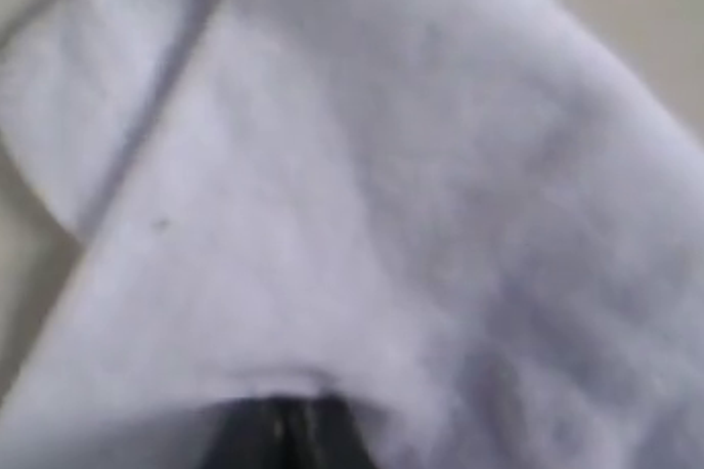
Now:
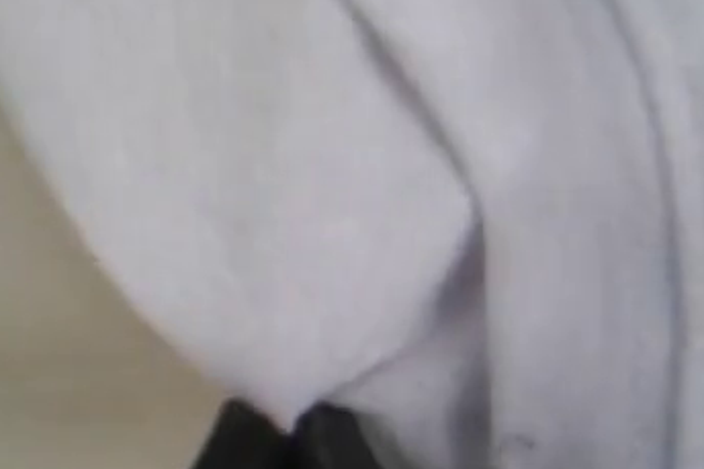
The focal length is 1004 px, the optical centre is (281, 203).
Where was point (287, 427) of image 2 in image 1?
on the gripper
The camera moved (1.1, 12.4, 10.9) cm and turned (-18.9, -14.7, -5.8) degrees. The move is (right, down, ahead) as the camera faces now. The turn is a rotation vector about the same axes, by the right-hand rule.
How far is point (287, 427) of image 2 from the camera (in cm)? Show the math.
Same point in image 1: it moves with the camera, so can't triangulate
Depth ≈ 10.7 cm
